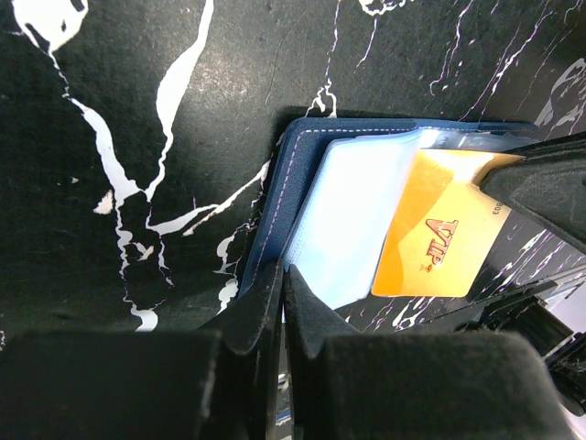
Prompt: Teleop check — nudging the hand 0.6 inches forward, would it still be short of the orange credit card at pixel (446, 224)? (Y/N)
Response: Y

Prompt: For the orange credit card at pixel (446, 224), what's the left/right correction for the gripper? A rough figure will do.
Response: 8 centimetres to the right

